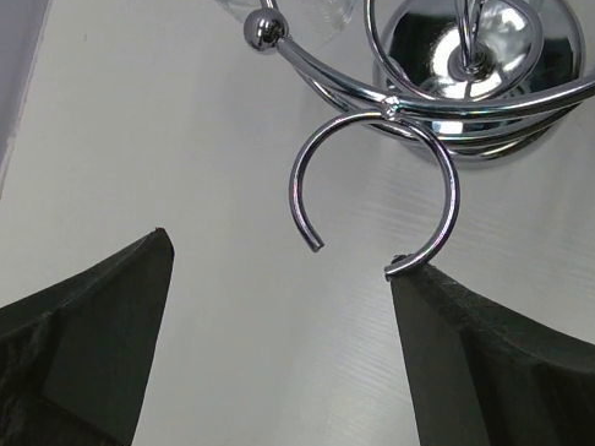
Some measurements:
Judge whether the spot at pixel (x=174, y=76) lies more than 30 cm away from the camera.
Yes.
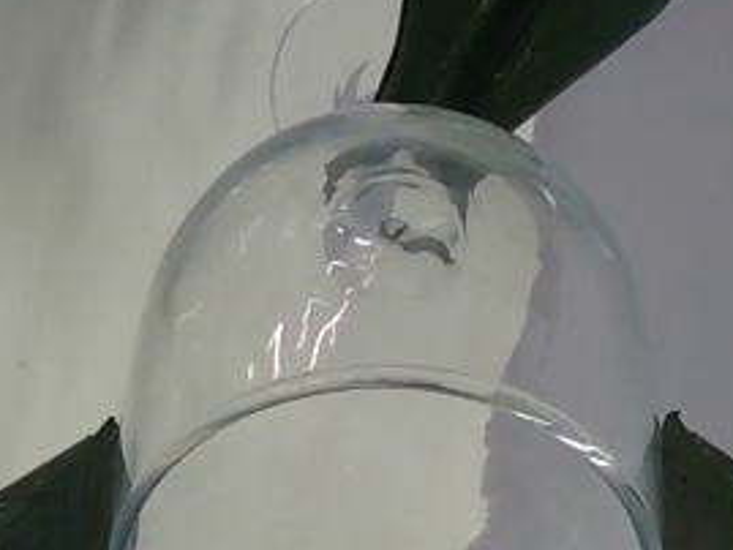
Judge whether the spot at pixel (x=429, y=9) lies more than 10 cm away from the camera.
Yes.
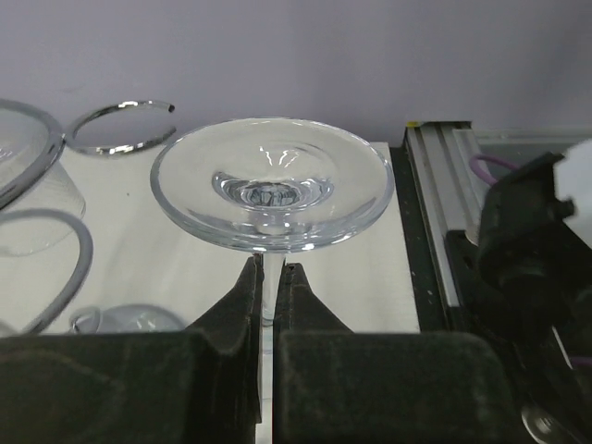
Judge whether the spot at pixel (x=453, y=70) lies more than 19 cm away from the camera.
Yes.
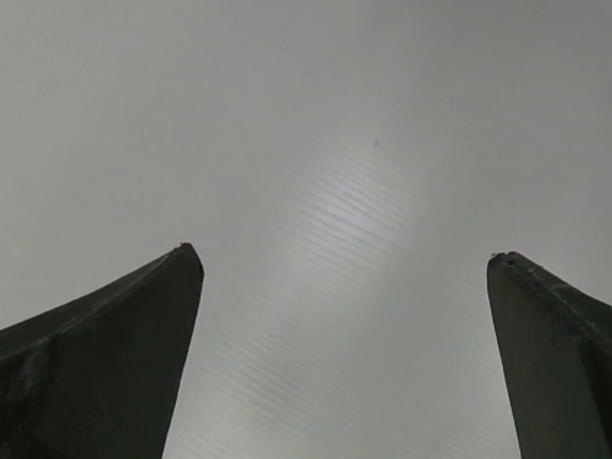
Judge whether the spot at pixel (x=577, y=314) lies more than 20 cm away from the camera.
No.
